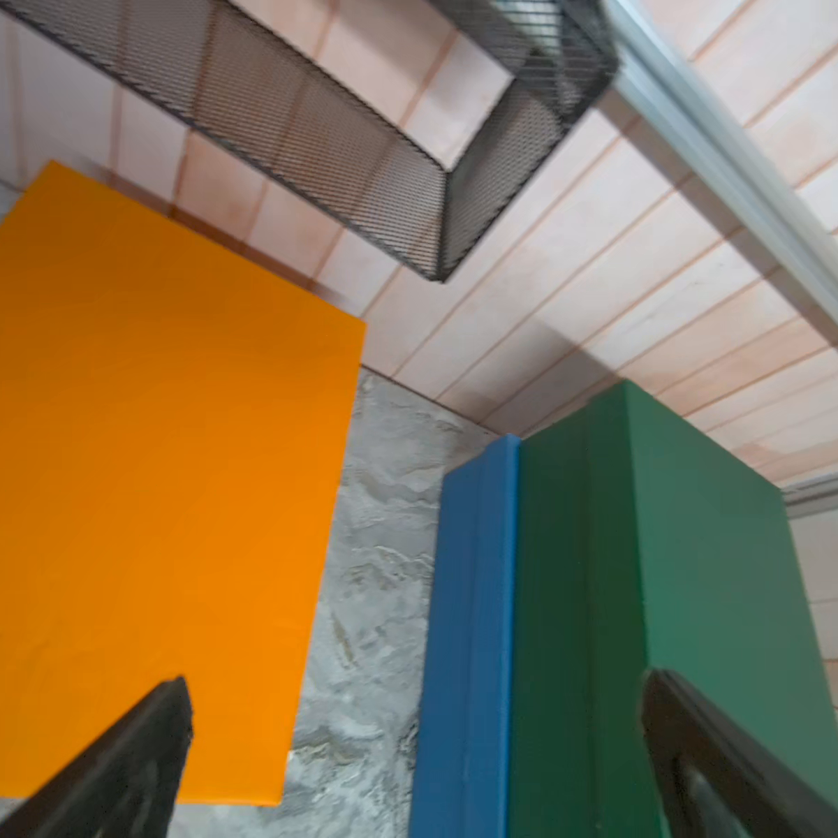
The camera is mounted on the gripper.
Taken left-right from the claw, the orange box at (49, 533) is located 193 millimeters left.
Depth-wise, along the approach, the orange box at (49, 533) lies in front of the fingers by 134 millimeters.
